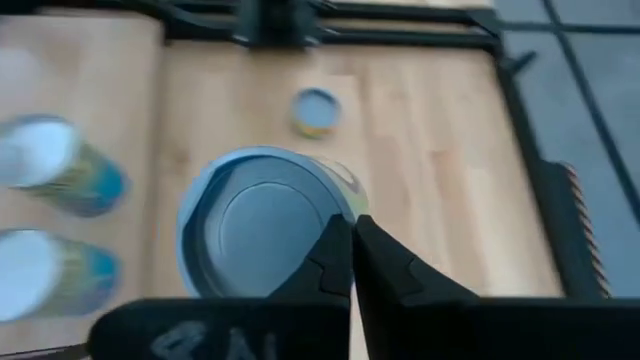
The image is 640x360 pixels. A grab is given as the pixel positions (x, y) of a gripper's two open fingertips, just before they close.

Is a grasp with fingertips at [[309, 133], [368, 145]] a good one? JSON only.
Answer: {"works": false, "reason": "finger_hits_object"}

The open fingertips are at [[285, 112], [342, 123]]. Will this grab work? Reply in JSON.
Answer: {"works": true}

